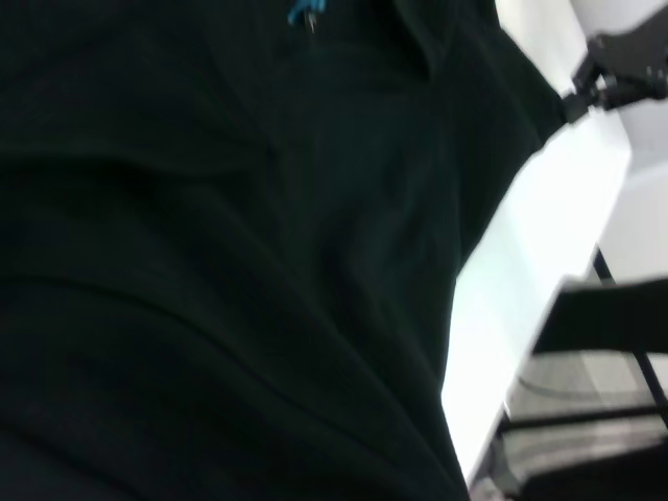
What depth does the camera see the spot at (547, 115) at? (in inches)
I'd estimate 24.2 inches.
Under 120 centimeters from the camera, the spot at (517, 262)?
Yep.
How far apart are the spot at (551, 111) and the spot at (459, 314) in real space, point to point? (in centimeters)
Best guess: 25.9 centimeters.
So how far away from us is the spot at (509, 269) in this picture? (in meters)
That's 0.561 meters.
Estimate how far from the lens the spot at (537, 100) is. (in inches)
It's roughly 24.0 inches from the lens.
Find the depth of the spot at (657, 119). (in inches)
Somewhere near 34.9 inches.
